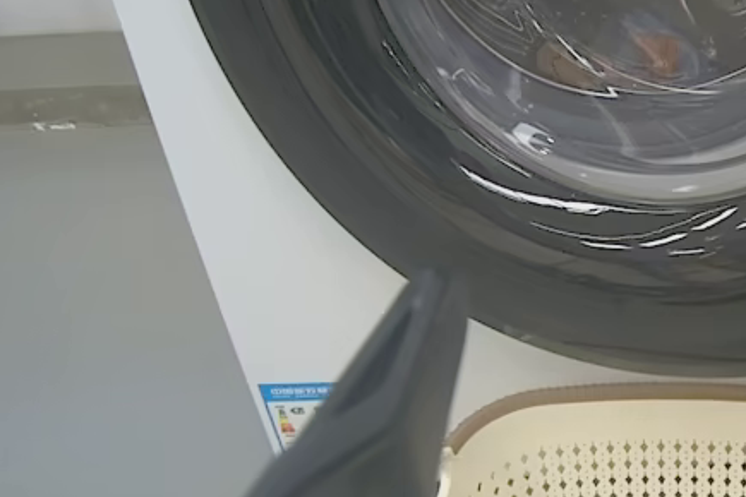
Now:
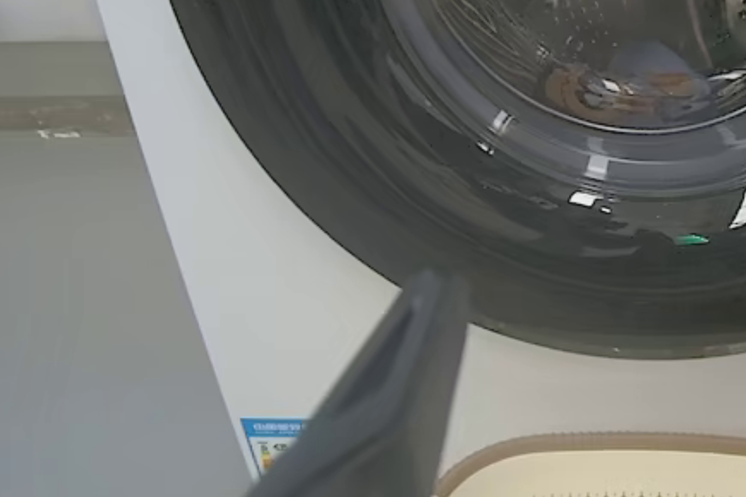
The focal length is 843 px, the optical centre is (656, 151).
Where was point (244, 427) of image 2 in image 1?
[262, 393]
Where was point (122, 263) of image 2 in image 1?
[127, 247]
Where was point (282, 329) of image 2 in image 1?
[293, 298]
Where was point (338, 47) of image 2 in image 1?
[339, 23]
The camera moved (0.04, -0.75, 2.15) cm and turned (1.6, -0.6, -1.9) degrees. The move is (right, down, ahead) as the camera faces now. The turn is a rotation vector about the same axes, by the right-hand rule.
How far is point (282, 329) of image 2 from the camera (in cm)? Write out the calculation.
Same point in image 1: (293, 298)
Lens distortion: small
With the camera's turn undone = (293, 298) rotated by (-1.6, 0.6, 1.9) degrees = (297, 310)
Shift in y = 310 - 329 = -19 px
Pixels from centre = 310 - 151 = 159 px
Depth = (focal length · move down - pixels from centre · move ahead) / shift = (843 · (-0.75) - 159 · 2.15) / (-19) = (-632.25 - 341.85) / (-19) = -974.1 / (-19) = 51.3 cm
